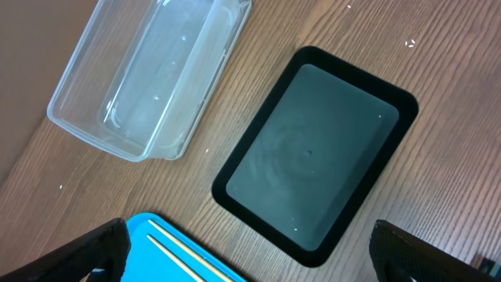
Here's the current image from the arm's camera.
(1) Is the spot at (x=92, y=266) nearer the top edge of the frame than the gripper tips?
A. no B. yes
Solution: A.
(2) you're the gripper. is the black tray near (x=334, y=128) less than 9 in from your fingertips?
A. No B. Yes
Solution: A.
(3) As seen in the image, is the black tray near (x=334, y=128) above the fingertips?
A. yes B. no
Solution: A.
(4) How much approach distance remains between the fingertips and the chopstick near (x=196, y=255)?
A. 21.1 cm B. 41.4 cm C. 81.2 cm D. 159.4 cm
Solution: A.
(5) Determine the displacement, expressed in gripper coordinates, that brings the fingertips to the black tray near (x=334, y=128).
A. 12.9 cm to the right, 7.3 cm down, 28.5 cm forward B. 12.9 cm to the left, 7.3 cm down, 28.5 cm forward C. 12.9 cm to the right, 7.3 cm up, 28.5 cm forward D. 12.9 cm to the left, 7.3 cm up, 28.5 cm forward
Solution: A.
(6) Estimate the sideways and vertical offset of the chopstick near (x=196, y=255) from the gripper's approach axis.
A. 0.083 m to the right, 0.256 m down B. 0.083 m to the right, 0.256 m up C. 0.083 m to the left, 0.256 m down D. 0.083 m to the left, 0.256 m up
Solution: C.
